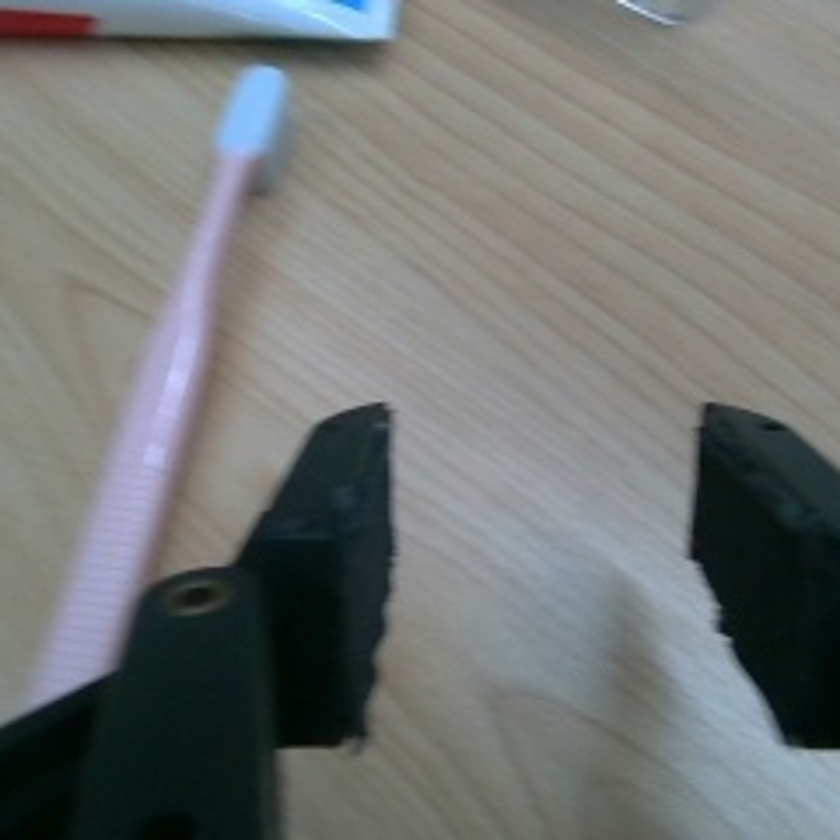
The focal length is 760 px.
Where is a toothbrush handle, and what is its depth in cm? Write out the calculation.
Pixel: (148, 435)
Opposite edges: (134, 381), (197, 402)
Apparent size = sqrt((197 - 134)^2 + (402 - 381)^2) = 66 px
Actual size ≈ 1.3 cm
Depth = focal length * actual size / apparent size = 760 * 1.3 / 66 = 15.0 cm
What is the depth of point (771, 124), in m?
0.190
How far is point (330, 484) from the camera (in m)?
0.081
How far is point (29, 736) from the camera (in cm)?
6.2
